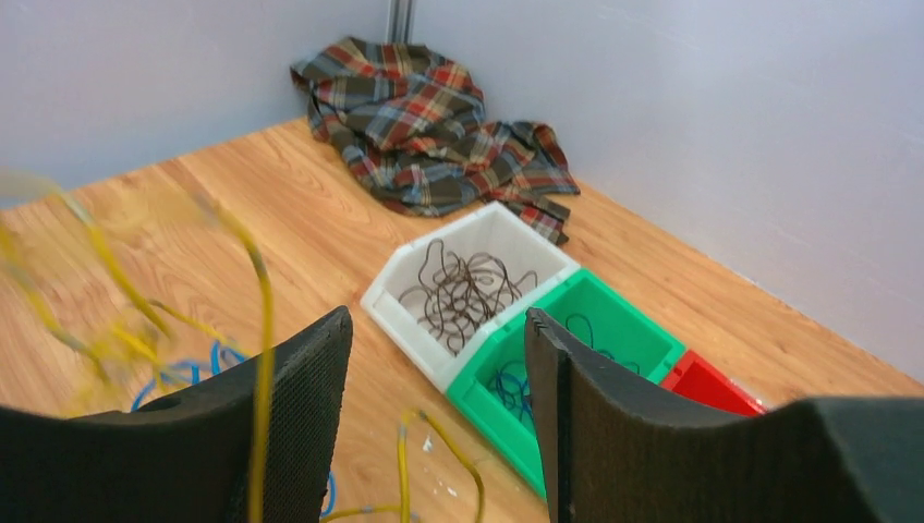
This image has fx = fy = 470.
Left/right direction to push the white bin located at (491, 233) to the red plastic bin located at (694, 380): right.
Looking at the image, the white bin located at (491, 233) is positioned relative to the red plastic bin located at (694, 380) in this vertical direction: up.
